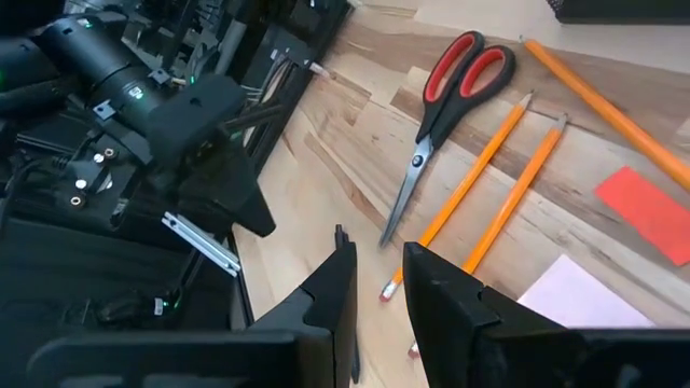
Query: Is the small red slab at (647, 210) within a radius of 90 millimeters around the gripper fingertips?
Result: no
